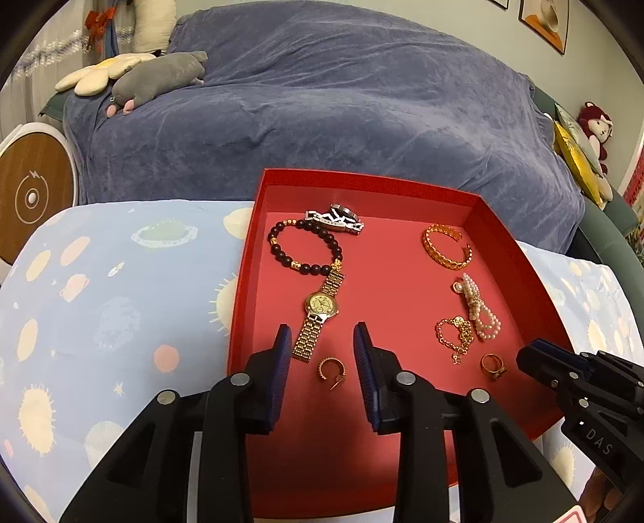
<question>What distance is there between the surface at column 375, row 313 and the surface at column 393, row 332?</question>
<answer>0.8 inches</answer>
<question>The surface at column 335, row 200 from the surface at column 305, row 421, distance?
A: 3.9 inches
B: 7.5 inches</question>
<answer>B</answer>
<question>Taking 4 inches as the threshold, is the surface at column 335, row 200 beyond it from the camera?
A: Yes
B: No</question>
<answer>A</answer>
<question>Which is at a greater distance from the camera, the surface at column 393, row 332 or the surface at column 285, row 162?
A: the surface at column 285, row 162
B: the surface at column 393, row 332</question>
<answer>A</answer>
